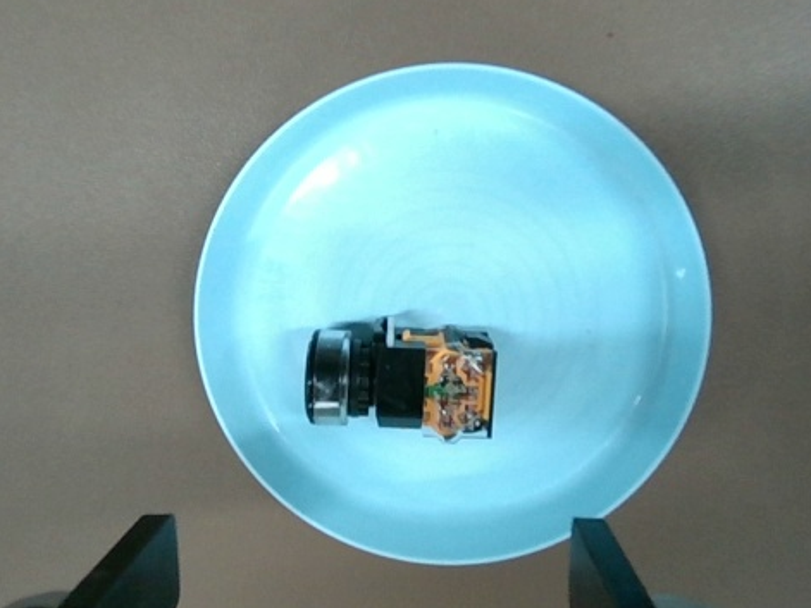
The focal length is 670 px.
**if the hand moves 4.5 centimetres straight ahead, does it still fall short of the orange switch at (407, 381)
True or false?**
true

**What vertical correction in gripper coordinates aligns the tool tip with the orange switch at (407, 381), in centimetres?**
It's 2.9 centimetres up.

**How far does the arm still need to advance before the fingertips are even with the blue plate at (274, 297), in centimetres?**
9.7 centimetres more.

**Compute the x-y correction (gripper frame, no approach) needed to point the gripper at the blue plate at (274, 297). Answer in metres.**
Move 0.044 metres to the left and 0.056 metres up.

